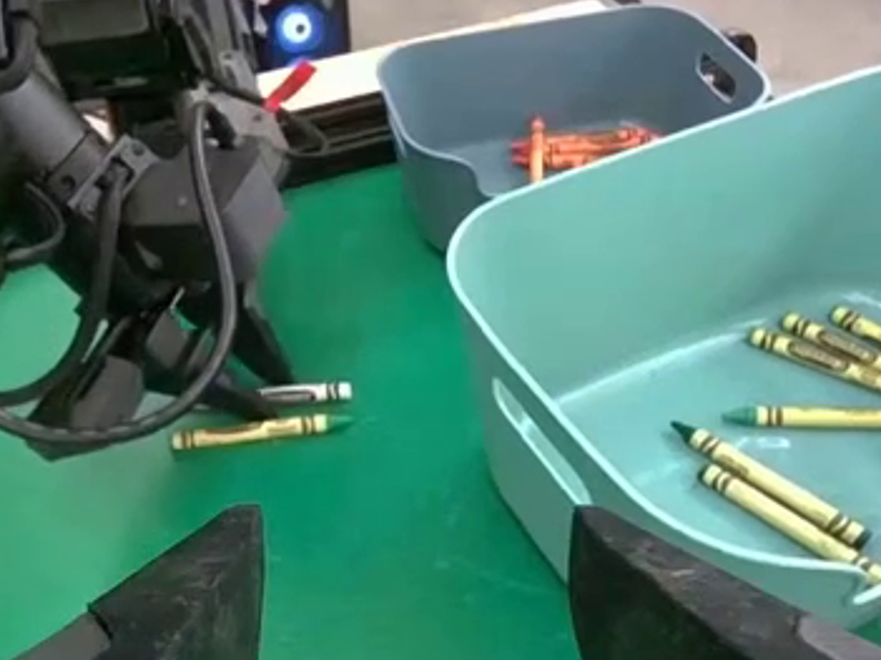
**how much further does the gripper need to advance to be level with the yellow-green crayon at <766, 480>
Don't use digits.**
twenty-two centimetres

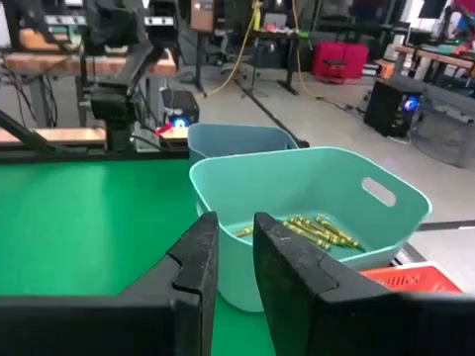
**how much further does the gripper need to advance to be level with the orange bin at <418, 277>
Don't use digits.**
twenty-two centimetres

